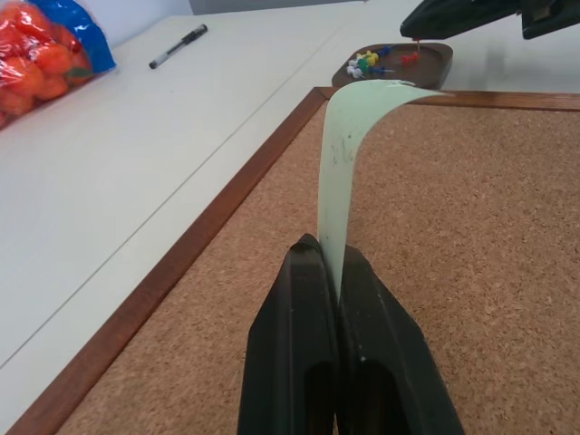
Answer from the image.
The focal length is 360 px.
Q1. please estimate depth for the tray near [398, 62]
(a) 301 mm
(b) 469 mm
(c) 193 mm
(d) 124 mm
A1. (a)

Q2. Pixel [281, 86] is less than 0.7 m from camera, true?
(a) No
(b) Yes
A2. (b)

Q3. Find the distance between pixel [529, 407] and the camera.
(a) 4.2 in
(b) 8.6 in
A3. (a)

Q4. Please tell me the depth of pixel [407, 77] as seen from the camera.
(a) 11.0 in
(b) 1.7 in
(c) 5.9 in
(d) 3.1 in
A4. (a)

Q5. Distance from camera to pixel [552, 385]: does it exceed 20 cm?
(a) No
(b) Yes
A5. (a)

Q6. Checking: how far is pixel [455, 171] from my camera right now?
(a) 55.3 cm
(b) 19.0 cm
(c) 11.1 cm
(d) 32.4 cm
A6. (b)

